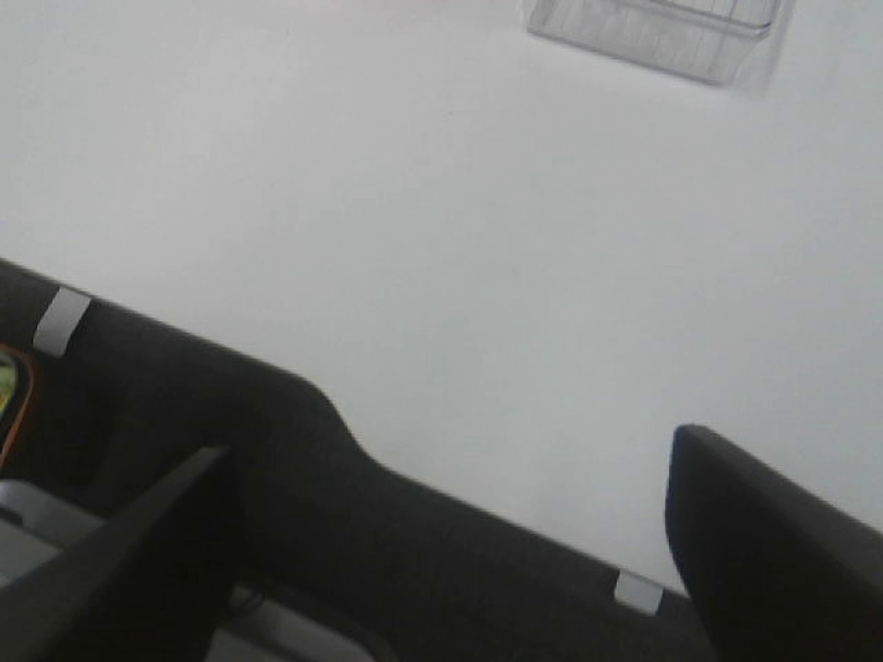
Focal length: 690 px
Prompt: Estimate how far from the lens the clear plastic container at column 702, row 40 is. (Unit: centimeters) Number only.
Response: 36.3

